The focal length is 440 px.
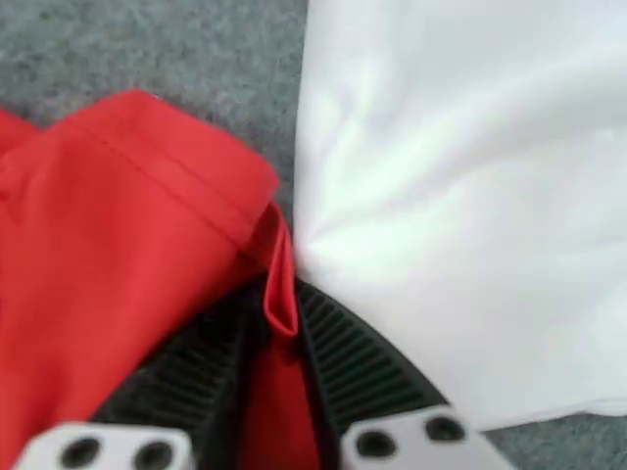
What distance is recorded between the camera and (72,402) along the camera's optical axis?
11.2 centimetres

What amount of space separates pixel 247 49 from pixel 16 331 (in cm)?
9.2

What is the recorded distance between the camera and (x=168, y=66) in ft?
0.372

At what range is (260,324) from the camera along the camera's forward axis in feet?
0.388

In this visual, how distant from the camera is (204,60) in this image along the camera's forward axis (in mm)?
115

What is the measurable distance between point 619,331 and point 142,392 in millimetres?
148

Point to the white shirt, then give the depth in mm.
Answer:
(460, 176), 132 mm

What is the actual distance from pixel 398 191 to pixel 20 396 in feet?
0.366

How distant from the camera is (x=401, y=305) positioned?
0.133 m

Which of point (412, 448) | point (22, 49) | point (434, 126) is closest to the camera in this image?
point (412, 448)

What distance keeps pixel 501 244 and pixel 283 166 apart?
0.232 ft

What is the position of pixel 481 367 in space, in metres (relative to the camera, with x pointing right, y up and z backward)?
(0.054, -0.043, -0.139)

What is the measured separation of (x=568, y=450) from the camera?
150 millimetres

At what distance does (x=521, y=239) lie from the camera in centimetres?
13.8

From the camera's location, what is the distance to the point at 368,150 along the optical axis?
0.124 metres

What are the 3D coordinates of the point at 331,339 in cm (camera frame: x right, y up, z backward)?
(0.5, -2.5, -10.2)

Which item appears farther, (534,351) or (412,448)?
(534,351)
